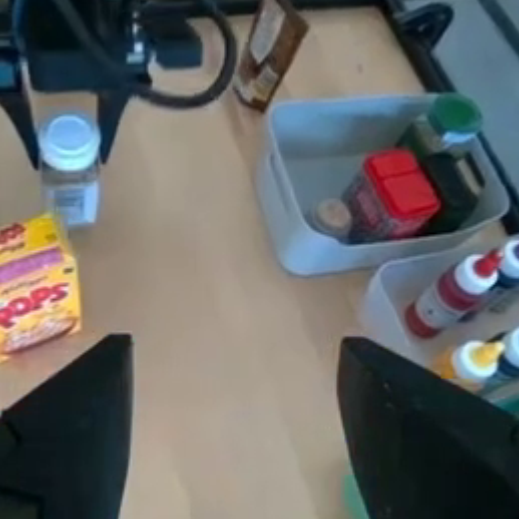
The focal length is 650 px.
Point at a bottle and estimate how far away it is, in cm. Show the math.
Pixel: (71, 137)
Opposite edges: (41, 170), (97, 170)
Size in pixels = 97 - 41 = 56 px
Physical size ≈ 4.0 cm
Depth = focal length · physical size / size in pixels = 650 · 4.0 / 56 = 46.4 cm
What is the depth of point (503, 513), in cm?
6.1
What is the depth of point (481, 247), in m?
0.557
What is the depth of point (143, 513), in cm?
46.5
